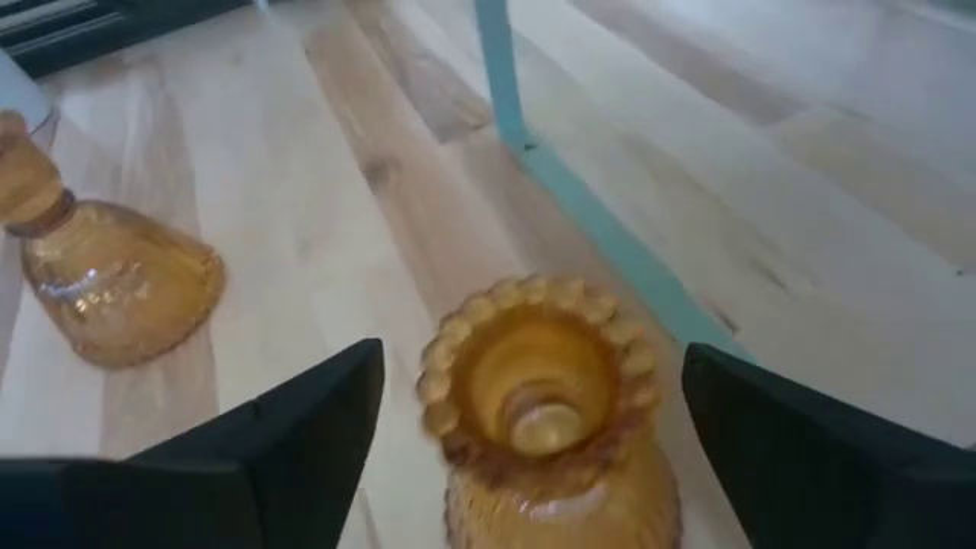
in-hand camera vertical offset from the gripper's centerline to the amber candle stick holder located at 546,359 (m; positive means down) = -0.012
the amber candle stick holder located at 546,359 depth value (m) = 0.087
